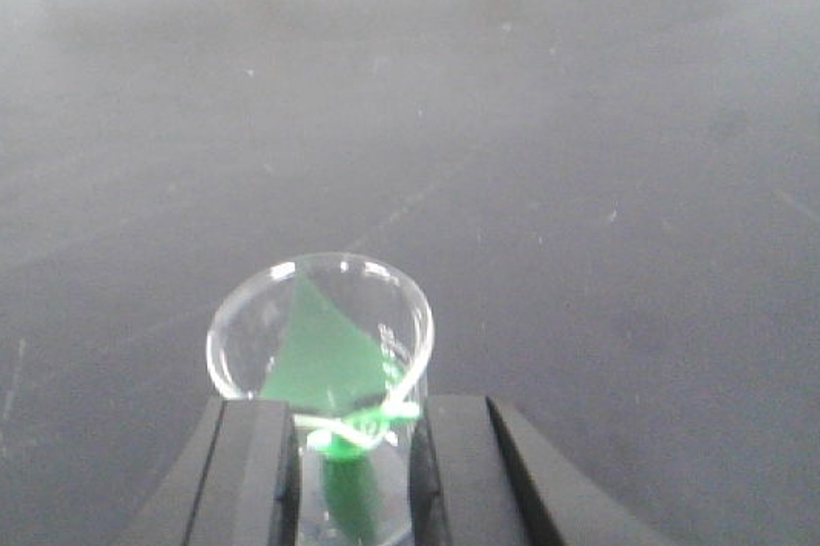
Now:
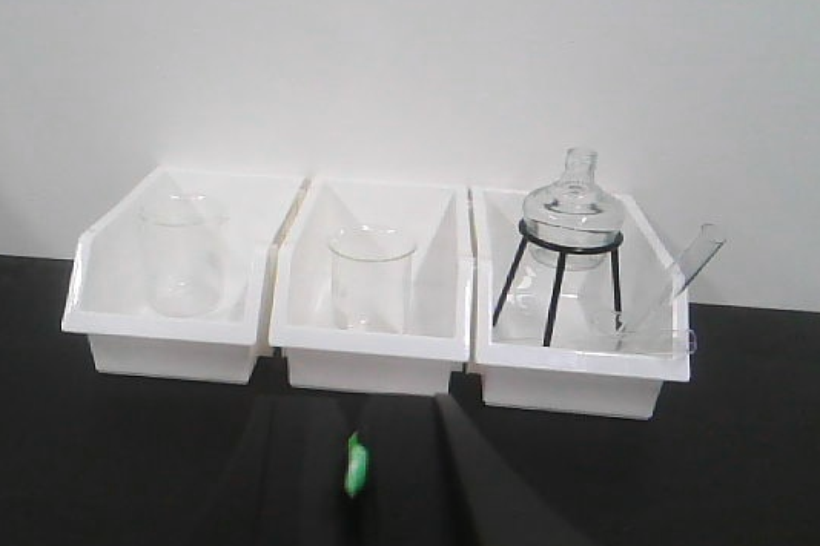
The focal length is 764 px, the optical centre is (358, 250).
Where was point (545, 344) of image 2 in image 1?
out of view
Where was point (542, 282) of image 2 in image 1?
out of view
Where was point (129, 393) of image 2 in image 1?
[79, 2]
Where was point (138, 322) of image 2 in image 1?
out of view
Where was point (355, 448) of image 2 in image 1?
on the gripper
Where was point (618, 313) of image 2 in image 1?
out of view
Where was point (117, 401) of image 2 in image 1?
[64, 10]
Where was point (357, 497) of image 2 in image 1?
on the gripper
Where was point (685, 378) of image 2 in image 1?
out of view
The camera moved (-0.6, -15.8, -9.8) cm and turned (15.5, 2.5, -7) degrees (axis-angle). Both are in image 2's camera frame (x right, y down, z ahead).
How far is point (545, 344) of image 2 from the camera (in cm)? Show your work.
Same point in image 1: out of view, so can't triangulate
Estimated depth ≈ 59.4 cm
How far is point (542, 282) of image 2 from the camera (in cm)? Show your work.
Same point in image 1: out of view, so can't triangulate
Estimated depth ≈ 64.2 cm
